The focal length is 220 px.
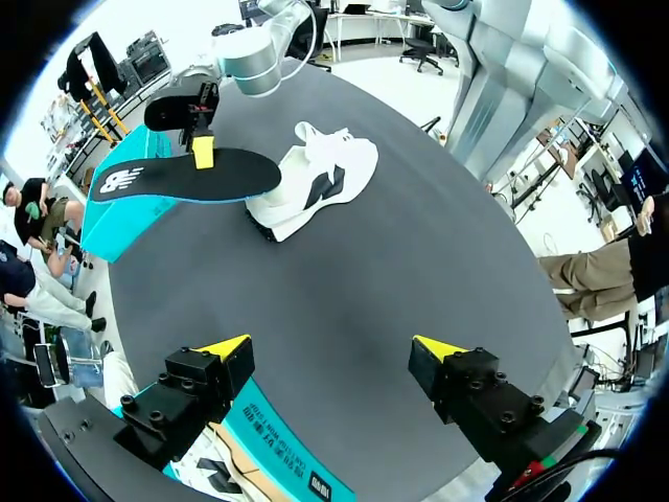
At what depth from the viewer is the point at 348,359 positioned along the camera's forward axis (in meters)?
0.33

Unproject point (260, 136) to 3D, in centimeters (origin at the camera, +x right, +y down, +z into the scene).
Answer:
(-19.4, -32.2, 50.9)

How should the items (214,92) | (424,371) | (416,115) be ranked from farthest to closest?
1. (416,115)
2. (214,92)
3. (424,371)

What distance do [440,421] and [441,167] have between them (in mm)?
549

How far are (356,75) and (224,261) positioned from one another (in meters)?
2.66

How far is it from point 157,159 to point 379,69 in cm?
302.5

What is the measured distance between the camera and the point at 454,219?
1.350 feet

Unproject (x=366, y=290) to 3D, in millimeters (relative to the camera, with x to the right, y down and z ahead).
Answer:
(57, 58, 369)

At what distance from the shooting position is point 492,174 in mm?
701

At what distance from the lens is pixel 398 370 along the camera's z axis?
32.2cm

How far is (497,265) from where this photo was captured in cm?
37.6

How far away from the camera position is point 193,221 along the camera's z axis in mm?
426

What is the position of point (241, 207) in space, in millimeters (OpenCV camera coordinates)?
(-192, -103, 432)

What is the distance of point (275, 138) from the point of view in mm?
501

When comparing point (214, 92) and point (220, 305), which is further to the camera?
point (220, 305)

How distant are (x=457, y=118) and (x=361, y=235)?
2.415 feet

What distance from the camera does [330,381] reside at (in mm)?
320

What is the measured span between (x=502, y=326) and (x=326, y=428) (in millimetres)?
385

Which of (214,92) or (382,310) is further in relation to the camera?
(382,310)

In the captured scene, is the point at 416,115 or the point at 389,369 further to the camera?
the point at 416,115

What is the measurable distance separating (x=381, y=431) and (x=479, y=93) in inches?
37.03

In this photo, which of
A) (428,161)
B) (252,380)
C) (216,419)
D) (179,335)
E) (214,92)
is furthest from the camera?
(428,161)

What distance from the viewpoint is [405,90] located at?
1807 millimetres
